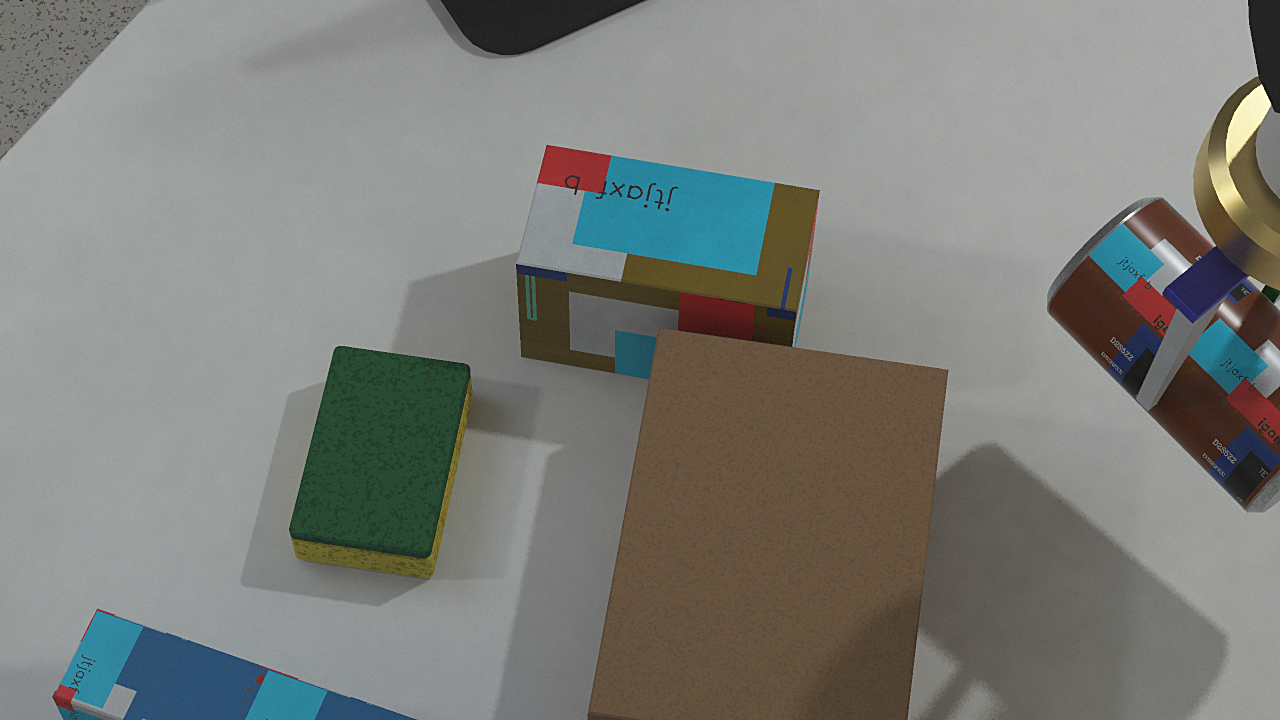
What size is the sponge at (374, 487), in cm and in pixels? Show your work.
Real span: about 9.7 cm
Opposite edges: (357, 567), (404, 355)
Apparent span = sqrt((404 - 357)^2 + (567 - 355)^2) = 217 px
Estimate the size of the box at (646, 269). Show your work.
Real span: about 12.4 cm
Opposite edges: (520, 249), (805, 296)
Apparent span = sqrt((805 - 520)^2 + (296 - 249)^2) = 289 px
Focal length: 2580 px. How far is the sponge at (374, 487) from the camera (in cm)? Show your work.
Distance from the camera = focal length * real span / apparent span = 2580 * 9.7 / 217 = 115.3 cm
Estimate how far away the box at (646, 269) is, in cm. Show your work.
Distance from the camera = focal length * real span / apparent span = 2580 * 12.4 / 289 = 110.7 cm
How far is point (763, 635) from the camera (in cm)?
103.3
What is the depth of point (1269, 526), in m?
1.136
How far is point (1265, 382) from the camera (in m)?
1.002
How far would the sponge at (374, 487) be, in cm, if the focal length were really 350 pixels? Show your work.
Distance from the camera = focal length * real span / apparent span = 350 * 9.7 / 217 = 15.6 cm
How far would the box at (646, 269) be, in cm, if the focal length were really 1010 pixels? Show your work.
Distance from the camera = focal length * real span / apparent span = 1010 * 12.4 / 289 = 43.3 cm
